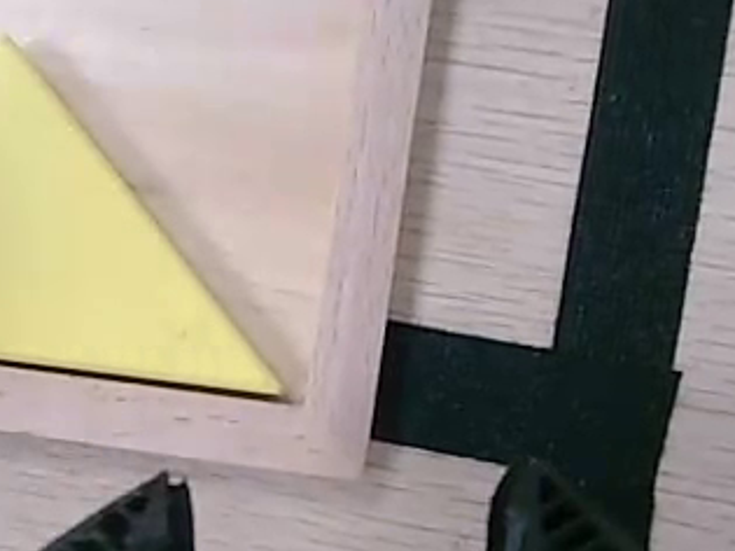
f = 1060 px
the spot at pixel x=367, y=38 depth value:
16 centimeters
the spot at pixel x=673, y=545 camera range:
17 centimeters
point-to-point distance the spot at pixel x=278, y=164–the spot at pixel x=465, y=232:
3 centimeters
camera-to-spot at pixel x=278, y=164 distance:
17 centimeters
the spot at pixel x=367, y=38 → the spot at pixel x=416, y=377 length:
5 centimeters
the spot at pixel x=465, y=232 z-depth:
17 centimeters
